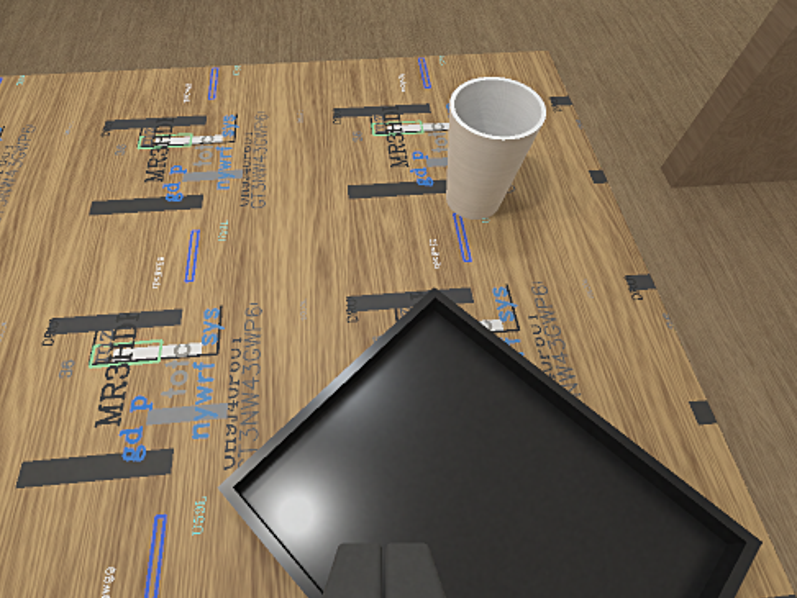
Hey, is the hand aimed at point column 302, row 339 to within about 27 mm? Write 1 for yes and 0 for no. 0
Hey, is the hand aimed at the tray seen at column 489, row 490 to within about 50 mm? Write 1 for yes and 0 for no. 0
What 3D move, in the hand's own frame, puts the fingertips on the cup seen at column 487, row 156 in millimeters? 73 mm to the right / 130 mm up / 249 mm forward
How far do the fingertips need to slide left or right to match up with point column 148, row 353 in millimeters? 167 mm to the left
